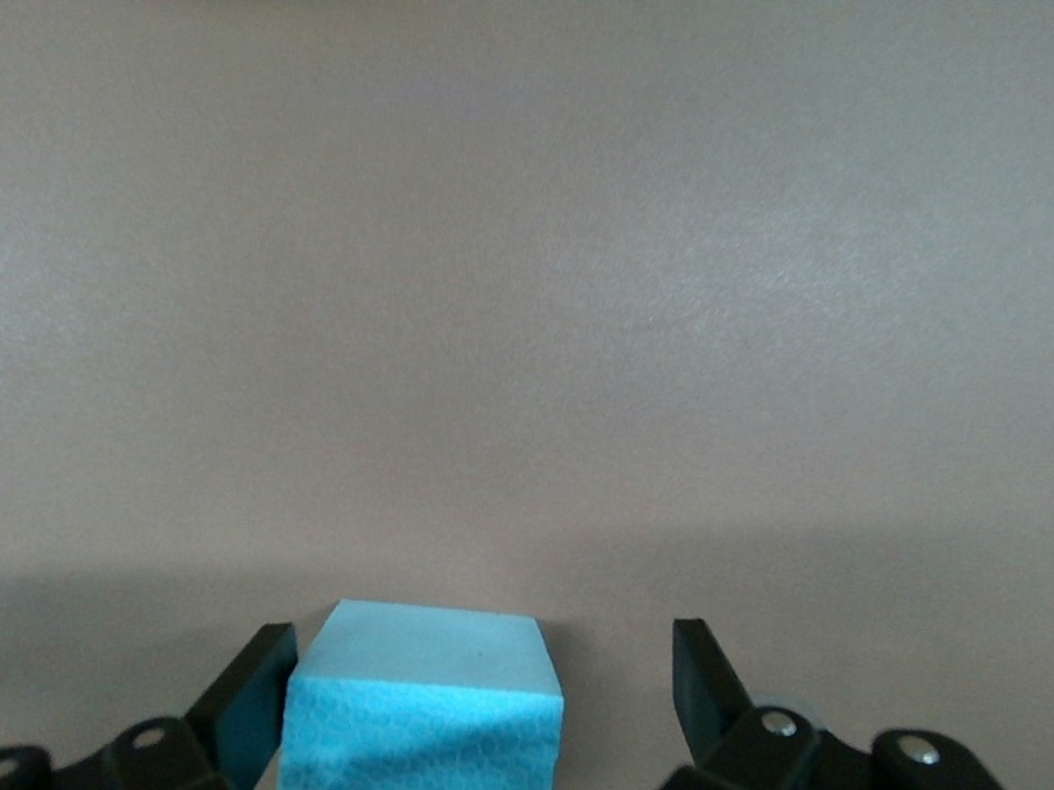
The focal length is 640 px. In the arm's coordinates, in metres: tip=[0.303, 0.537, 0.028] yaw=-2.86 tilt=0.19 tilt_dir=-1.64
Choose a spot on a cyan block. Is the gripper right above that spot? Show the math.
Cyan block: pixel (422, 693)
Spot straight below the gripper: (488, 597)
Gap right in the picture ~ -0.014 m
Gap up in the picture ~ -0.006 m
Picture right, in the arm's axes = (cos(yaw), sin(yaw)) = (cos(-2.86), sin(-2.86)) = (-0.961, -0.278)
Picture up, in the arm's axes = (-sin(yaw), cos(yaw)) = (0.278, -0.961)
Move = gap right * picture right + gap up * picture up = -0.014 * (-0.961, -0.278) + (-0.006) * (0.278, -0.961) = (0.012, 0.010) m
Goal = tip + move = (0.303, 0.537) + (0.012, 0.010) = (0.315, 0.547) m
Distance to move = sqrt(0.012**2 + 0.010**2) = 0.016 m
Lined up (within 0.02 m)? 0.016 < 0.02, so yes
